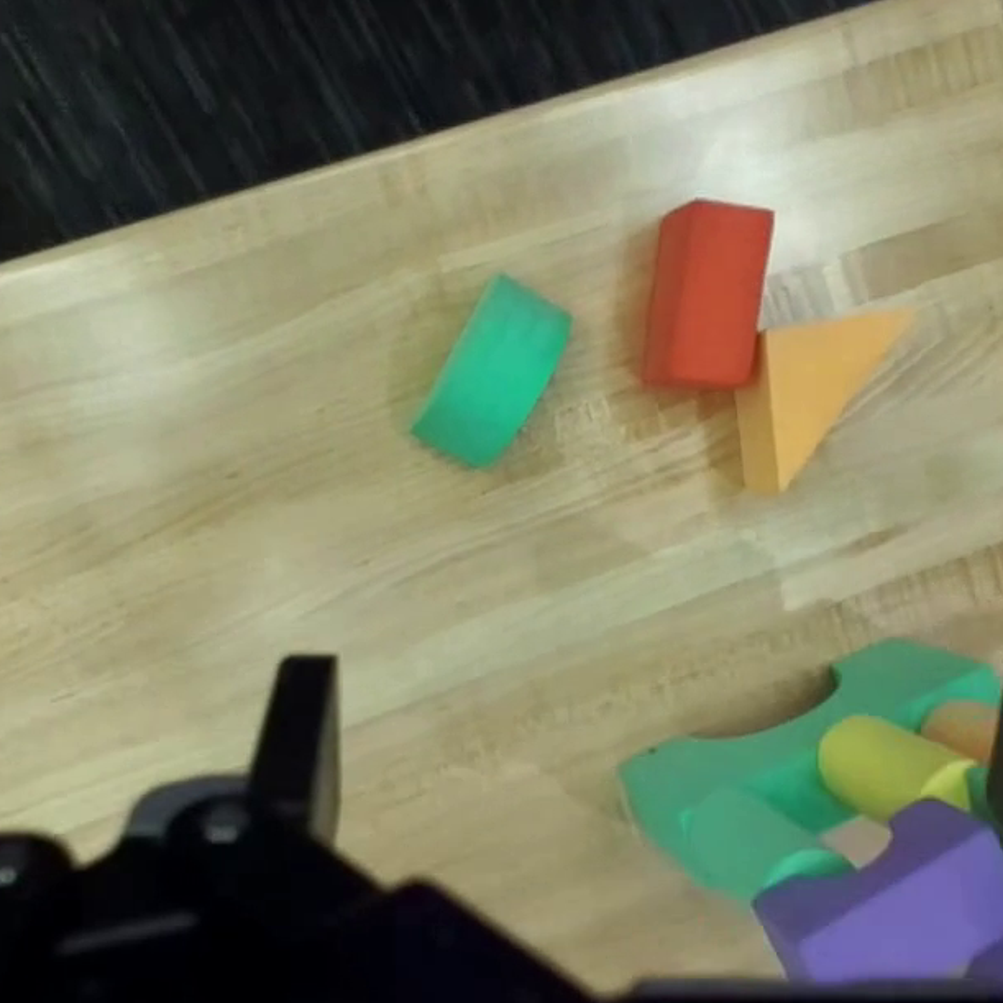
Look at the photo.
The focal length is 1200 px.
Query: Looking at this picture, how long is the red block at (x=714, y=232)?
Result: roughly 7.7 cm
Query: What's the actual width across the green foam-like half-round block at (x=509, y=347)?
Result: roughly 4.1 cm
Query: how long is the green foam-like half-round block at (x=509, y=347)
Result: roughly 7.6 cm
Query: I'm wondering whether the red block at (x=714, y=232) is less wide than 2 cm. Reply YES or NO.
Result: NO
Query: What is the distance between the camera and the green foam-like half-round block at (x=509, y=347)?
Result: roughly 49.5 cm
Query: How far is the red block at (x=714, y=232) from where the picture was taken?
Result: roughly 50.4 cm
